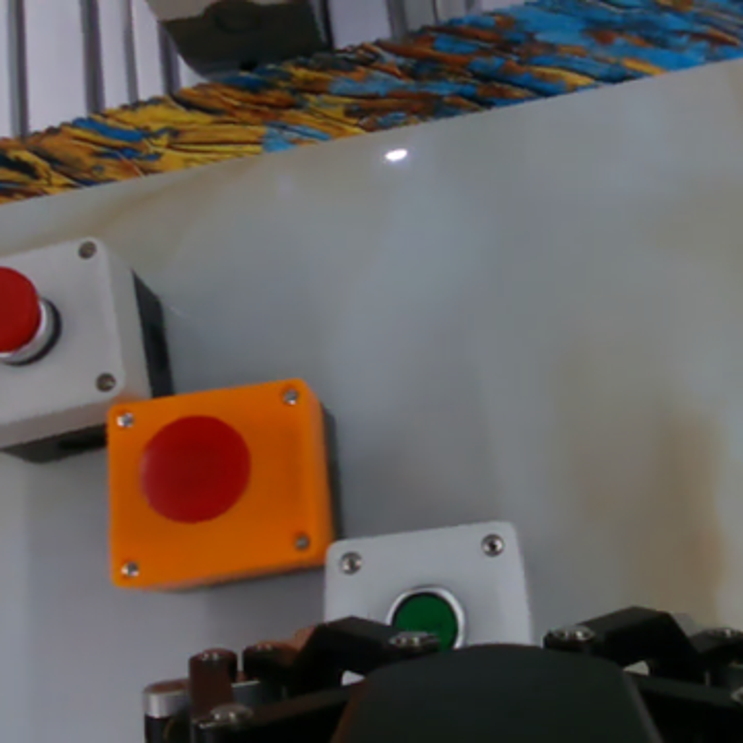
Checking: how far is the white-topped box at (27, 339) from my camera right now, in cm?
It's about 35.6 cm away.
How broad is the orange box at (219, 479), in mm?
I'd put it at 83 mm.
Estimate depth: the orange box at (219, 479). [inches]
I'd estimate 13.6 in.
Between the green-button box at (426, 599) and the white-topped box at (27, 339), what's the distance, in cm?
Around 18.1 cm, point to point.
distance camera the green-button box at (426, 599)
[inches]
It's roughly 13.1 in from the lens.
